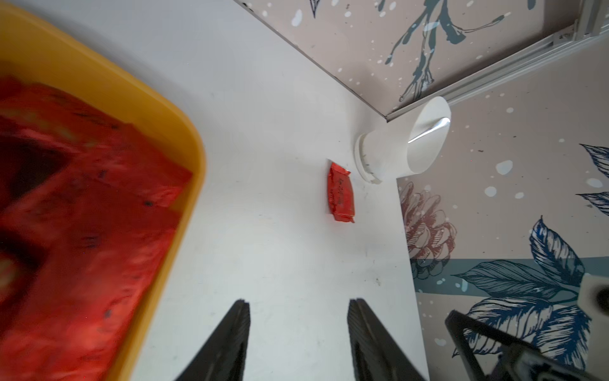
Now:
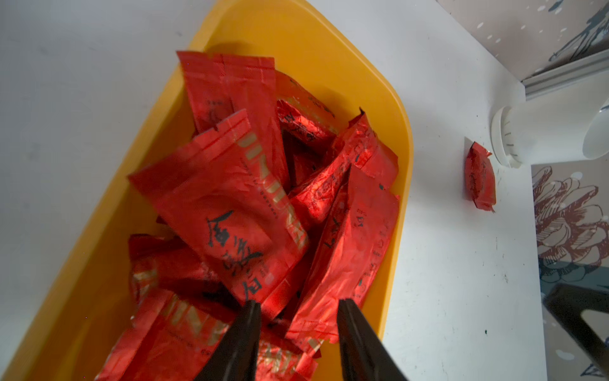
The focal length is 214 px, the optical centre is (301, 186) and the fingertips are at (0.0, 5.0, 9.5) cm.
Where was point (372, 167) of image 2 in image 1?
[132, 183]
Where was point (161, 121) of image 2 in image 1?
out of view
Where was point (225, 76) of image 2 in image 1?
out of view
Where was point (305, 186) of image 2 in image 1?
[11, 207]
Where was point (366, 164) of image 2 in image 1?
[121, 180]
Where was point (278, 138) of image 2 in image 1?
out of view
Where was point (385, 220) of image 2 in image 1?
[148, 239]
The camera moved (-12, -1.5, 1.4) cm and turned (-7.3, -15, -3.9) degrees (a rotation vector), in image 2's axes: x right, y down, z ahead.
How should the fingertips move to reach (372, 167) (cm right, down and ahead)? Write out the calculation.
Same point in image 1: (132, 183)
Lens distortion: small
Corrected for the turn = (132, 183) rotated by (7.3, 15, 3.9) degrees = (209, 150)
Disparity in x = 209 - 372 = -163 px
Pixels from centre = 209 - 301 = -92 px
Depth = (focal length * move right - pixels from centre * move ahead) / disparity = (214 * (-12) - (-92) * 1.4) / (-163) = (-2568 - (-128.8)) / (-163) = -2439.2 / (-163) = 15.0 cm
Right of the camera = (x - centre x) * depth / focal length = (372 - 301) * 15.0 / 214 = 5.0 cm
Down from the camera = (y - centre y) * depth / focal length = (167 - 186) * 15.0 / 214 = -1.3 cm
Offset = (right, down, depth) - fingertips = (5.0, -1.3, 15.0) - (0.0, 5.0, 9.5) = (5.0, -6.3, 5.5) cm
Would closing now pinch that exact spot? no
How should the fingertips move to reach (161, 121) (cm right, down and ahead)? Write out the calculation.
Same point in image 1: out of view, so can't triangulate
Depth ≈ 8.9 cm
Right of the camera ≈ -5.8 cm
Down from the camera ≈ -2.5 cm
Offset = (right, down, depth) - fingertips = (-5.8, -2.5, 8.9) - (0.0, 5.0, 9.5) = (-5.8, -7.5, -0.6) cm
Would closing now pinch that exact spot? no
